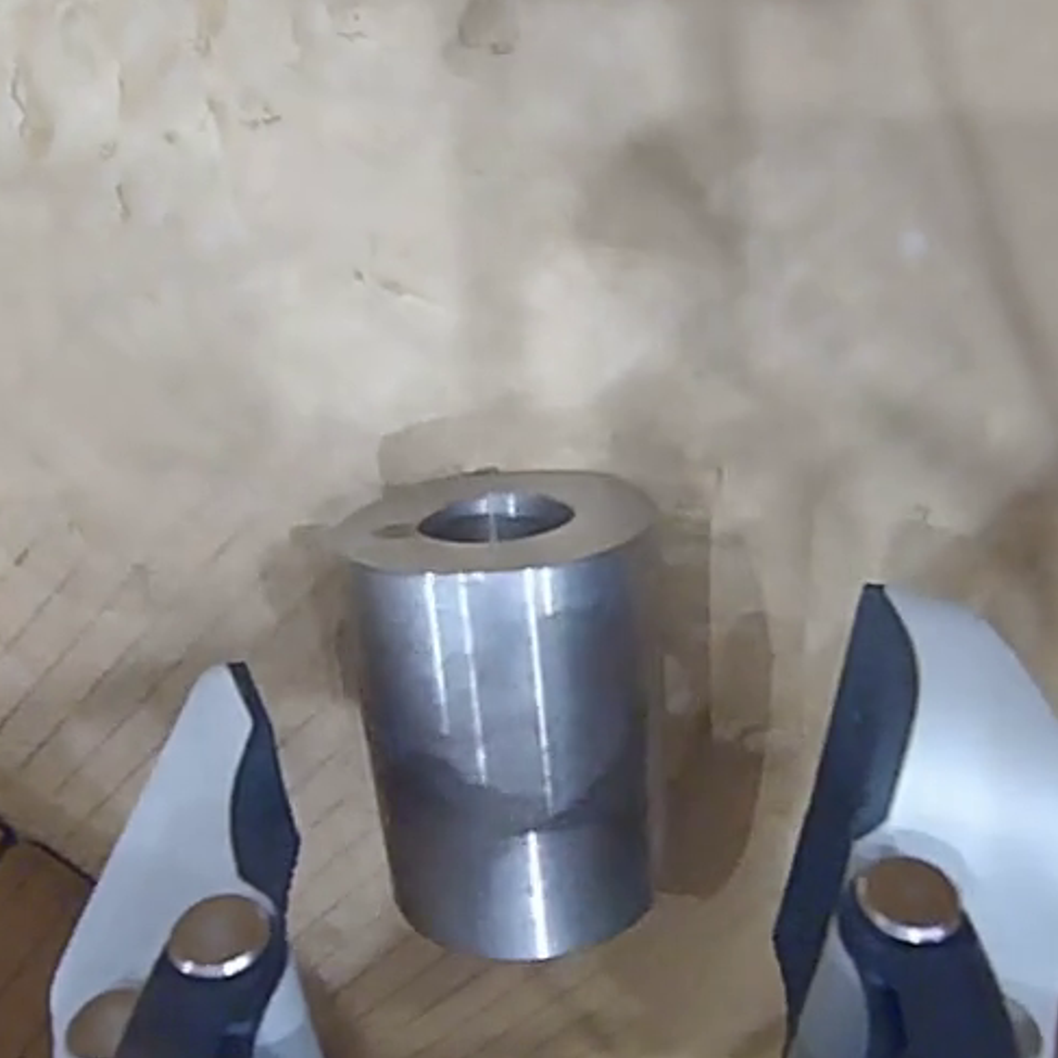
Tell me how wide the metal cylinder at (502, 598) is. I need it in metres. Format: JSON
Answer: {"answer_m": 0.031}
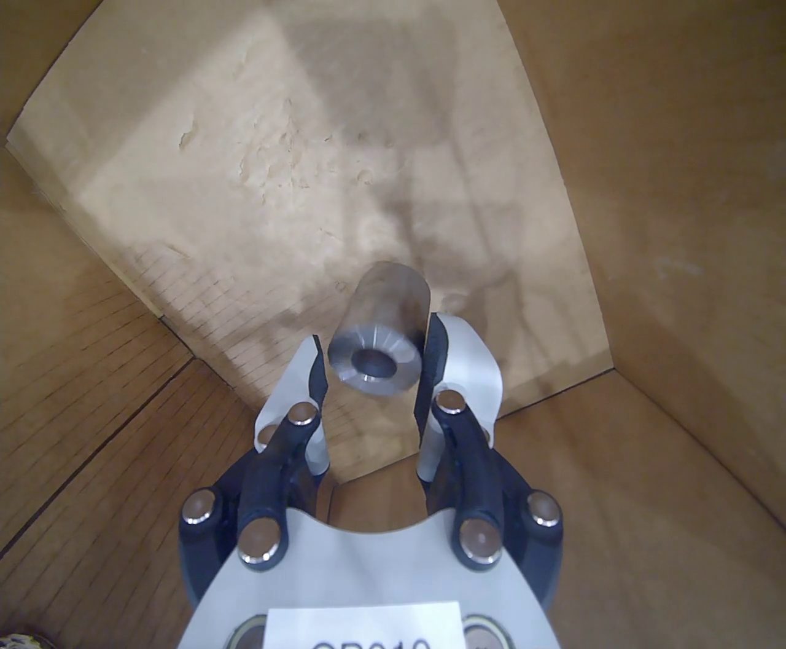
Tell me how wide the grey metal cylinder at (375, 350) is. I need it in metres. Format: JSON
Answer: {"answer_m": 0.034}
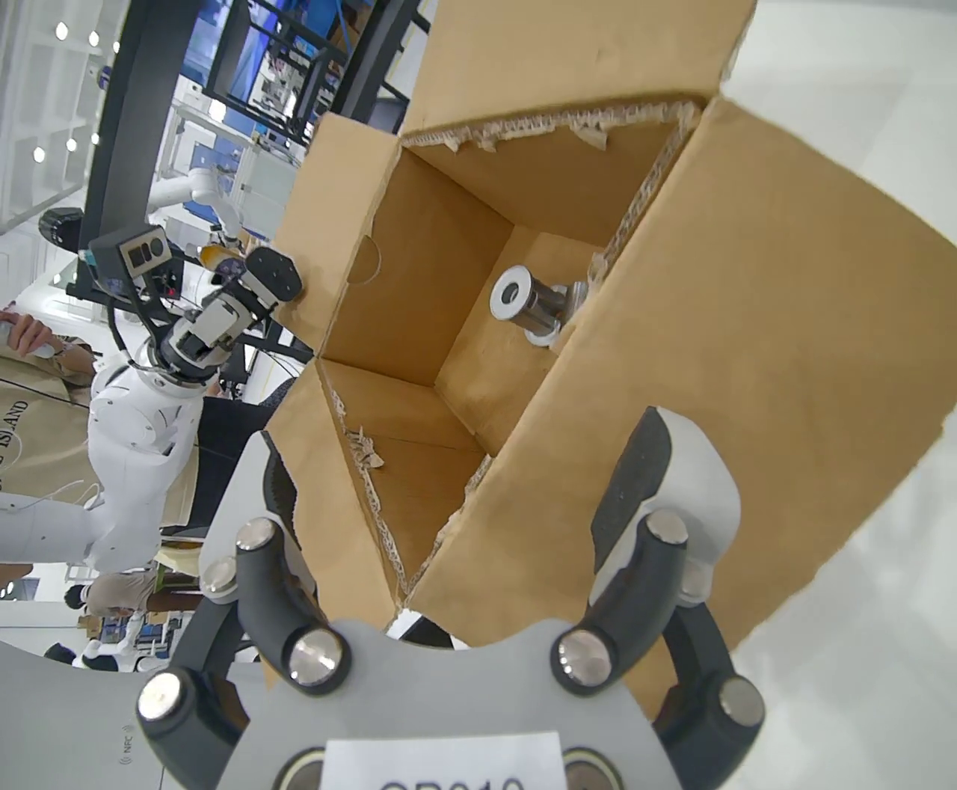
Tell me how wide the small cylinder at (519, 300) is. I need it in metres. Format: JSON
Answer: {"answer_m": 0.039}
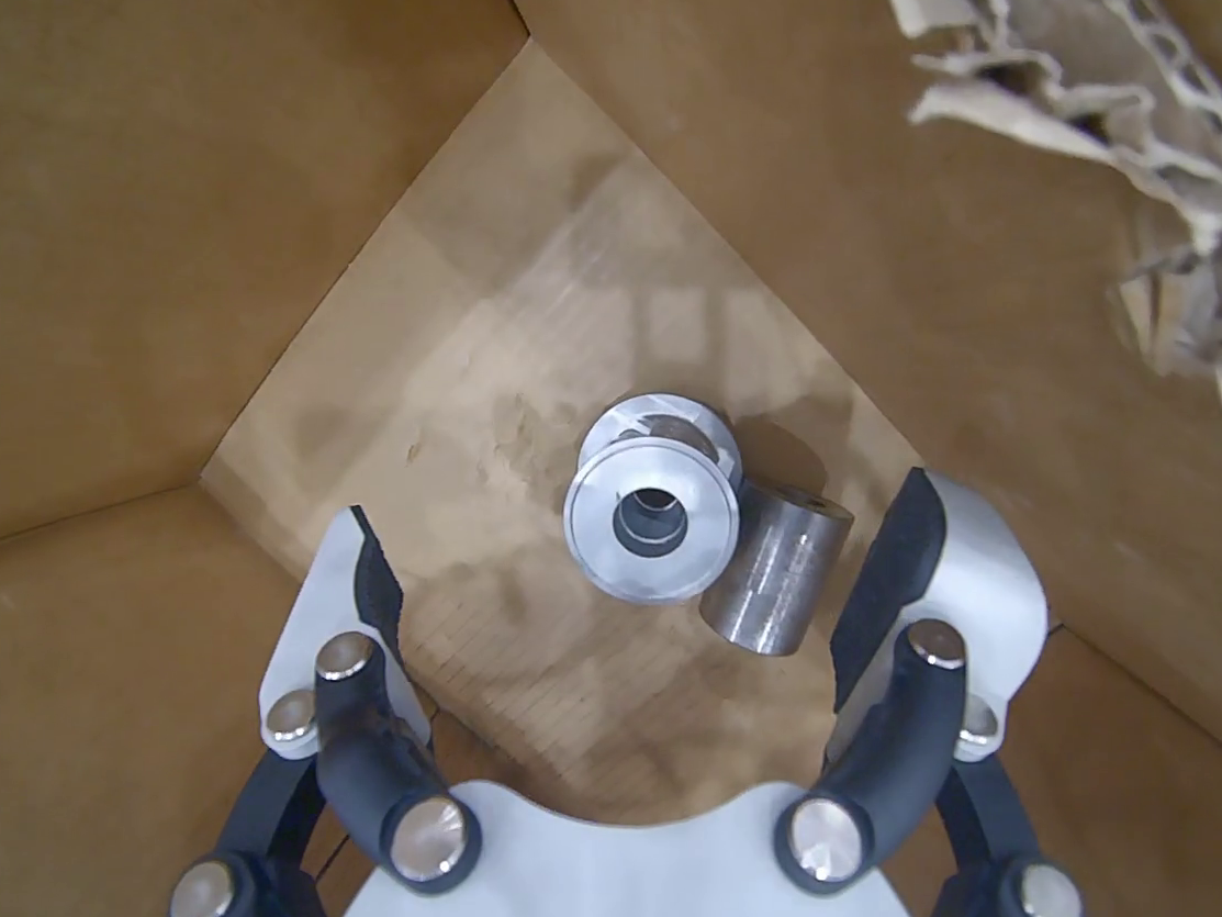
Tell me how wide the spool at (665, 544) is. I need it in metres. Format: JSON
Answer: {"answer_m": 0.043}
